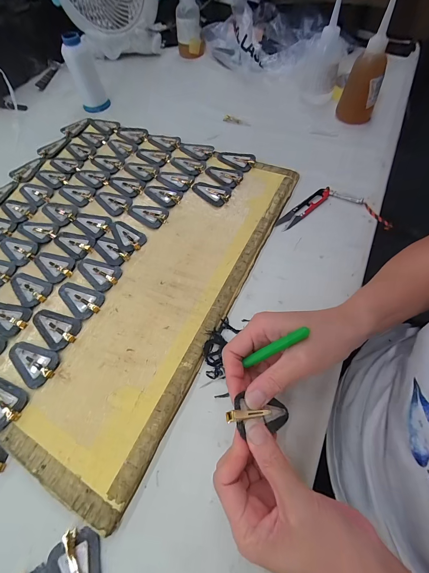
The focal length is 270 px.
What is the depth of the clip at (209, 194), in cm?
42.6
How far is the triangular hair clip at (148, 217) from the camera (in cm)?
41.2
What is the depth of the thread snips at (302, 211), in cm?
41.0
